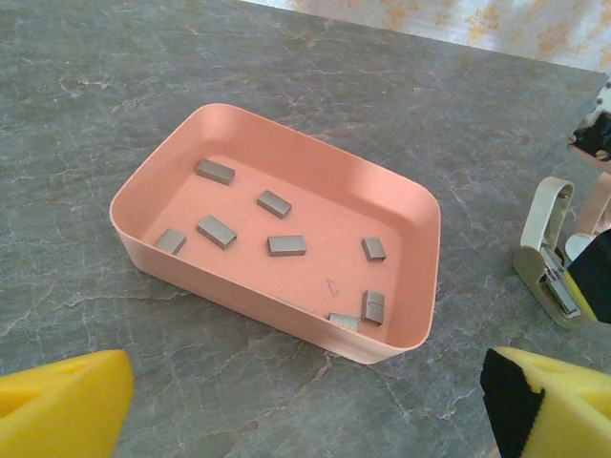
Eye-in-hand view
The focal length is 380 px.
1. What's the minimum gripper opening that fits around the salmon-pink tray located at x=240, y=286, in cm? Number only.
18.2
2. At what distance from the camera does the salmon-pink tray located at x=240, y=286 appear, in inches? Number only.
7.2
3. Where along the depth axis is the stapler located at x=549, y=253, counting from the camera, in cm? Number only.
29.0
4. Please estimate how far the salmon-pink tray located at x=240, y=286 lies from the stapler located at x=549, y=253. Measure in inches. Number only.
9.8
